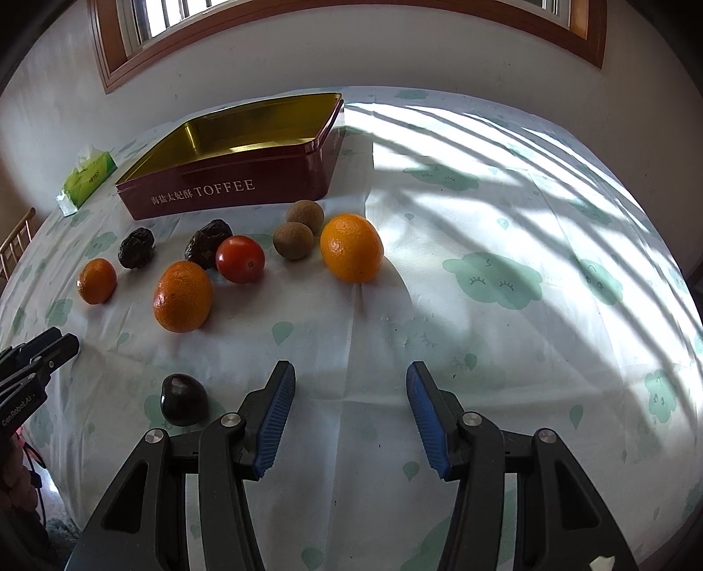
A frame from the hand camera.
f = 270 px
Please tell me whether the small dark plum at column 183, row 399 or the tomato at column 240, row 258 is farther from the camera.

The tomato

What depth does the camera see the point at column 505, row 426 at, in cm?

~10.7 cm

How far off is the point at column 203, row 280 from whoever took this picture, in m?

~0.135 m

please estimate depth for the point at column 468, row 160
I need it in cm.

~24.4 cm

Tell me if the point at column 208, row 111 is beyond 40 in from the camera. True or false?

False

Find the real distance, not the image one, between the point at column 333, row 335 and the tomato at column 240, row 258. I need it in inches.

~2.7 in

